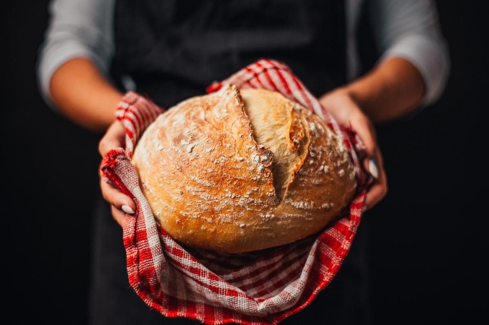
Please work out how wide the loaf of bread is. Give it in mm.
Answer: The loaf of bread: about 225 mm.
what depth is the loaf of bread at
Give it in mm.
Answer: 569 mm from the camera.
